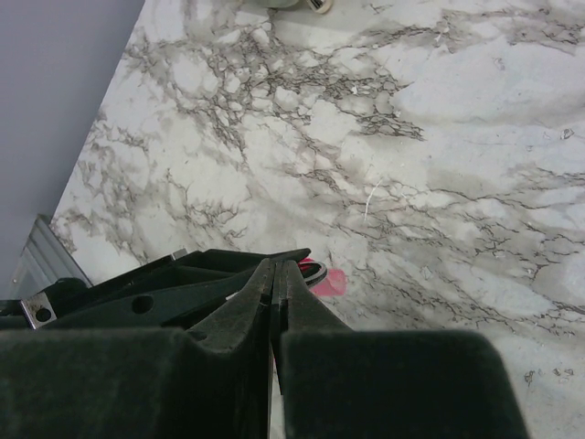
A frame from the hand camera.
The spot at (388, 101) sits 34.0 cm from the camera.
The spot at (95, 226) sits 57.4 cm from the camera.
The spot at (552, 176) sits 26.2 cm from the camera.
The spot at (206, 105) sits 47.7 cm from the camera.
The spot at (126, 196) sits 54.1 cm from the camera.
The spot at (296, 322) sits 8.2 cm from the camera.
